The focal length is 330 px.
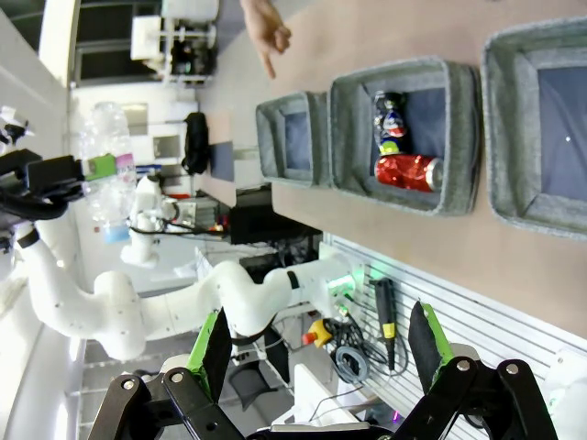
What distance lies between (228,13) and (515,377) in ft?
16.498

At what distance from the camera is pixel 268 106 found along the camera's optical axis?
92.7cm

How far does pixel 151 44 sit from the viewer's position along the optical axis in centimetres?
429.0

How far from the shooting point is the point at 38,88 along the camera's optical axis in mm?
3206

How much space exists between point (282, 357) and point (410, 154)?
91.64 inches

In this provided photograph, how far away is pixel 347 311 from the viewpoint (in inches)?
37.82

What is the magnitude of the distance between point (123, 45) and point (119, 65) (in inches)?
15.27

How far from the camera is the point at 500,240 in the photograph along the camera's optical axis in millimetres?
415

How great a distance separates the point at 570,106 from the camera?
0.280m

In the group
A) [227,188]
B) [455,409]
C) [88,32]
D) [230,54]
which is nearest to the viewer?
[455,409]

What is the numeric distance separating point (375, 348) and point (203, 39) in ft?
16.345

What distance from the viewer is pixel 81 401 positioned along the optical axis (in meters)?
2.727

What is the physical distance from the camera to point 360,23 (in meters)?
0.600

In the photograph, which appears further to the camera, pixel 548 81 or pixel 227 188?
pixel 227 188

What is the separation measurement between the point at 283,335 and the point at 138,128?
4.814m

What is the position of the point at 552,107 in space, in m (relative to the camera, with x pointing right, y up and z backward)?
(0.319, 0.147, -0.303)

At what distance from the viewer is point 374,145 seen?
62.7cm

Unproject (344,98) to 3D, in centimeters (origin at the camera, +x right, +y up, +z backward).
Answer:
(10.3, 25.3, -62.2)

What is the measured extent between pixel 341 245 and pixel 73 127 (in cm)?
605.1

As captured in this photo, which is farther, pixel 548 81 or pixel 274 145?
pixel 274 145

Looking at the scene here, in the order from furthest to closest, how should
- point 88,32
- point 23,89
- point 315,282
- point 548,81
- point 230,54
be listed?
point 88,32, point 230,54, point 23,89, point 315,282, point 548,81

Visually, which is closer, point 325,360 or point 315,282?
point 315,282

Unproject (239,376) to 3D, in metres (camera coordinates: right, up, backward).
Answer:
(-0.437, -1.254, -2.646)
